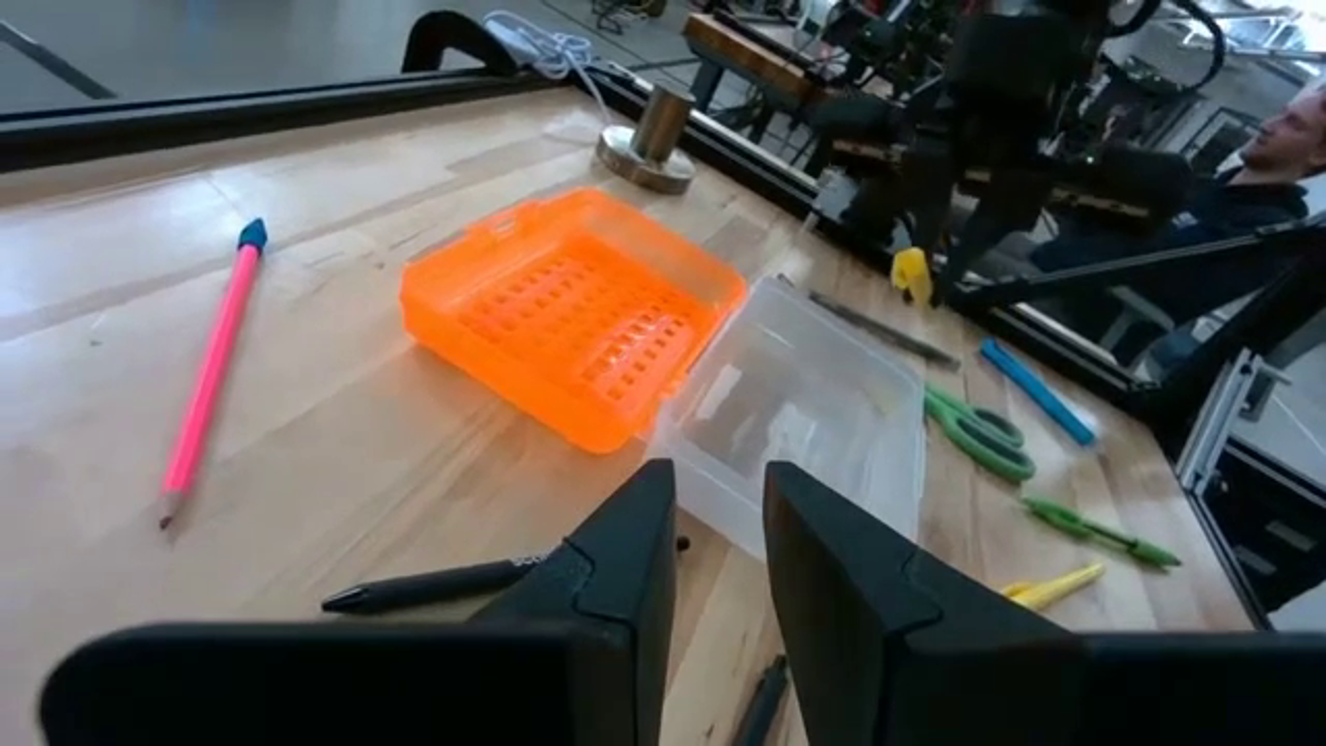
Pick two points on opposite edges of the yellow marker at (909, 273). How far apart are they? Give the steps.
Physical size ≈ 3.0 cm
Opposite edges: (903, 249), (916, 302)
Size in the image = √((916 - 903)² + (302 - 249)²) = 55 px
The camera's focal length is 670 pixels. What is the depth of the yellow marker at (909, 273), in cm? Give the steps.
Distance = focal length × physical size / size in the image = 670 × 3.0 / 55 = 36.5 cm
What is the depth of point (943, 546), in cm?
38.3
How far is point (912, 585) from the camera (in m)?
0.07
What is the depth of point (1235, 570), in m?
0.52
